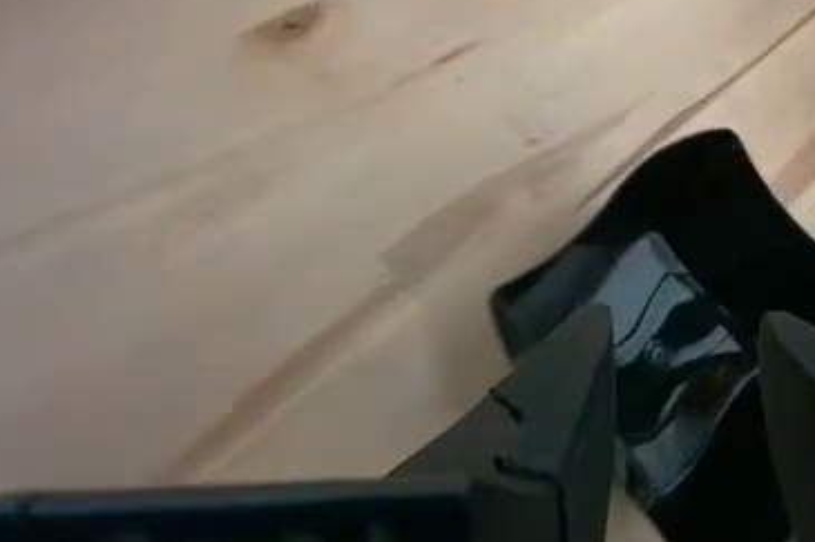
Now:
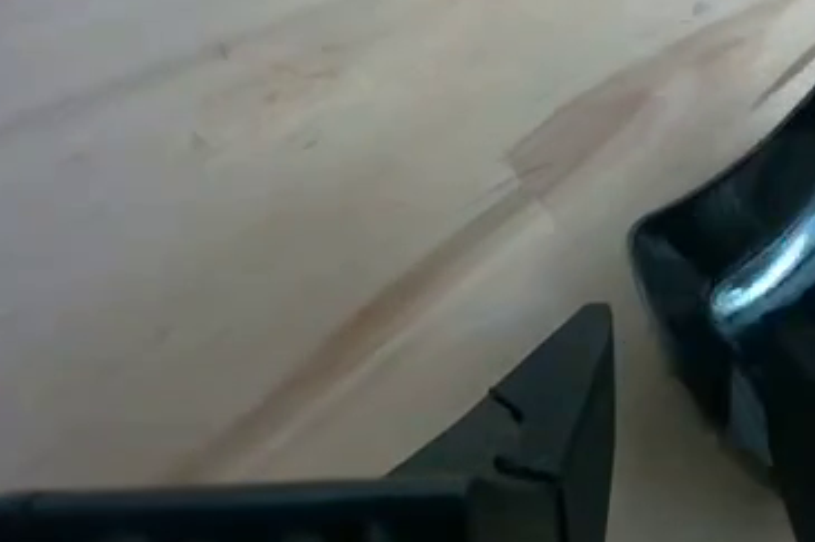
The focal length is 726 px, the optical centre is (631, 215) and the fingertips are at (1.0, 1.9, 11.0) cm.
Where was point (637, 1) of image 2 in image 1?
[486, 136]
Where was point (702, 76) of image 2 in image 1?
[533, 191]
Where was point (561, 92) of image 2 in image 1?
[426, 205]
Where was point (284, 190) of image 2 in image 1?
[215, 284]
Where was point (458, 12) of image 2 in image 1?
[351, 148]
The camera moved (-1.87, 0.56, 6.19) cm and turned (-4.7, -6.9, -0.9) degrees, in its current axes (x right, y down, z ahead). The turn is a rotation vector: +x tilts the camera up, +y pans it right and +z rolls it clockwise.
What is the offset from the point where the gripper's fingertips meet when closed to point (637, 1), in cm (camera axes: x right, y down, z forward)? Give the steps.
Match in image 1: (486, 136)
Lens distortion: small
Without the rotation = (486, 136) rotated by (4.7, 6.9, 0.9) degrees = (576, 75)
Parallax in y = 75 - 1 = 74 px
Pixels from centre = 75 - 215 = -140 px
Depth = (focal length * move down - pixels from centre * move ahead) / parallax = (726 * 0.56 - (-140) * 6.19) / 74 = (406.56 - (-866.6)) / 74 = 1273.16 / 74 = 17.2 cm
Right of the camera = (x - centre x) * depth / focal length = (637 - 631) * 17.2 / 726 = 0.1 cm
Down from the camera = (y - centre y) * depth / focal length = (1 - 215) * 17.2 / 726 = -5.1 cm
Offset = (right, down, depth) - fingertips = (0.1, -5.1, 17.2) - (1.0, 1.9, 11.0) = (-0.9, -7.0, 6.2) cm
Between the fingers? no
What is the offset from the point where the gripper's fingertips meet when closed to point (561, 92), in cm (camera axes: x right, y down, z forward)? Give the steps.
Match in image 1: (426, 205)
Lens distortion: small
Without the rotation = (426, 205) rotated by (4.7, 6.9, 0.9) degrees = (518, 144)
Parallax in y = 144 - 92 = 52 px
Pixels from centre = 144 - 215 = -71 px
Depth = (focal length * move down - pixels from centre * move ahead) / parallax = (726 * 0.56 - (-71) * 6.19) / 52 = (406.56 - (-439.49)) / 52 = 846.05 / 52 = 16.3 cm
Right of the camera = (x - centre x) * depth / focal length = (561 - 631) * 16.3 / 726 = -1.6 cm
Down from the camera = (y - centre y) * depth / focal length = (92 - 215) * 16.3 / 726 = -2.8 cm
Offset = (right, down, depth) - fingertips = (-1.6, -2.8, 16.3) - (1.0, 1.9, 11.0) = (-2.6, -4.7, 5.3) cm
Between the fingers? no
